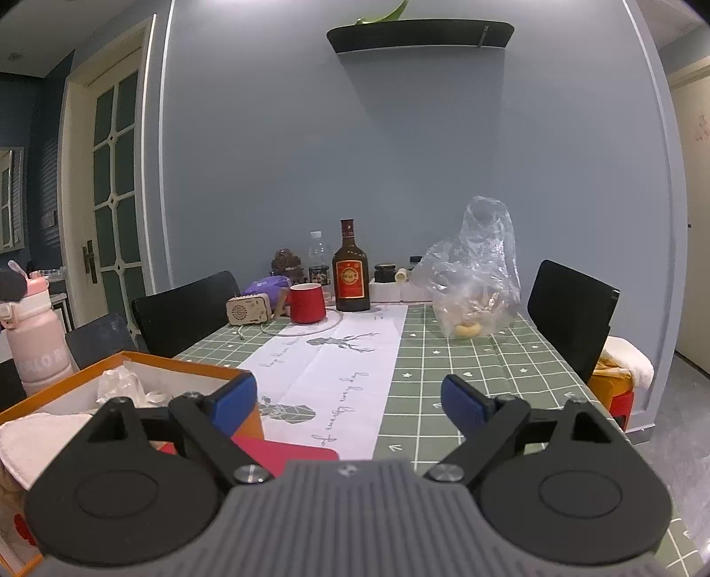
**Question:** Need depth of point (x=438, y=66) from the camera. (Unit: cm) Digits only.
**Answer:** 85.4

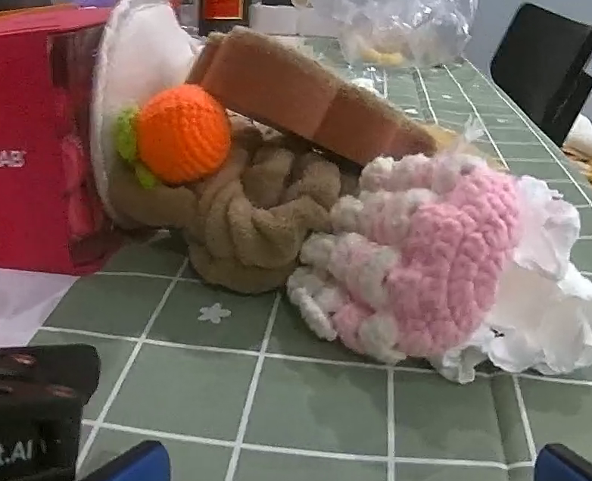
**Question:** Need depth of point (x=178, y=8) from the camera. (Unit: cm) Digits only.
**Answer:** 92.0

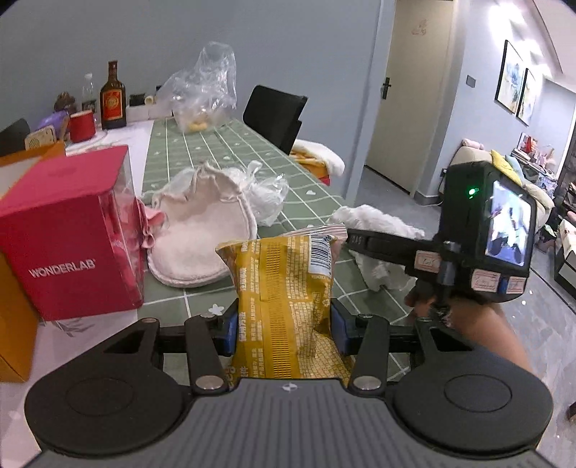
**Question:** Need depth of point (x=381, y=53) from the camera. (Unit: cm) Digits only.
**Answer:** 118.3

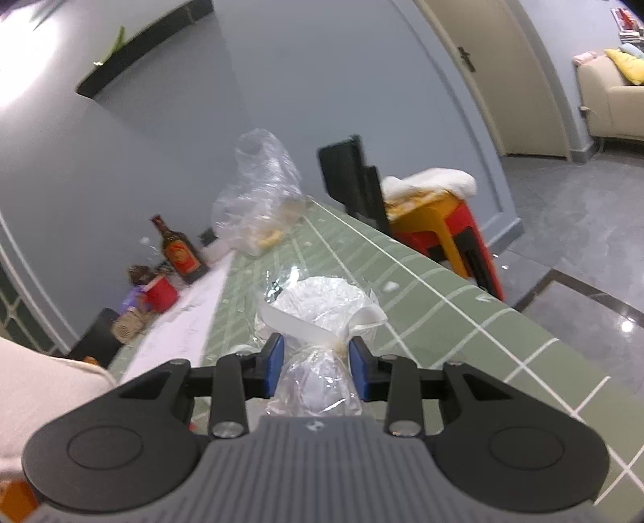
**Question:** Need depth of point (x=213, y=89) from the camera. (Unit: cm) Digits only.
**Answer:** 89.5

